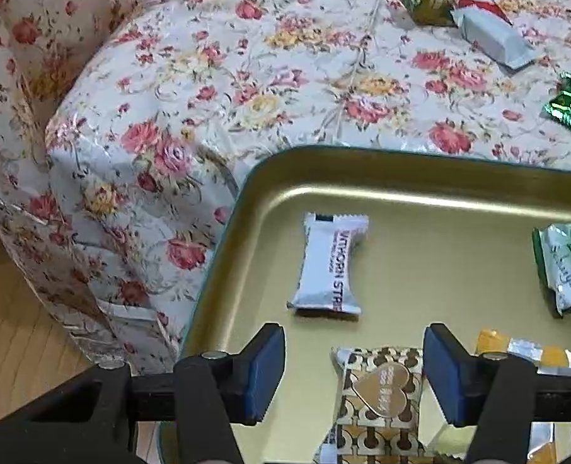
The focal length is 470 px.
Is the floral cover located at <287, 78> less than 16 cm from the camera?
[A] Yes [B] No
B
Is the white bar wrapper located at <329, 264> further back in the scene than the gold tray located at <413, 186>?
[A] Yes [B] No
B
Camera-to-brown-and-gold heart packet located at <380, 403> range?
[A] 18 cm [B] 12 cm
A
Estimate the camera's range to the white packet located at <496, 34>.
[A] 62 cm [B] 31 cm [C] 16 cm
B
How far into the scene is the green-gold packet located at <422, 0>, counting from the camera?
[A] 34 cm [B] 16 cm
A
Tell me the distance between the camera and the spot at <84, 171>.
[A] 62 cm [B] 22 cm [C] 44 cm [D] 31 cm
D
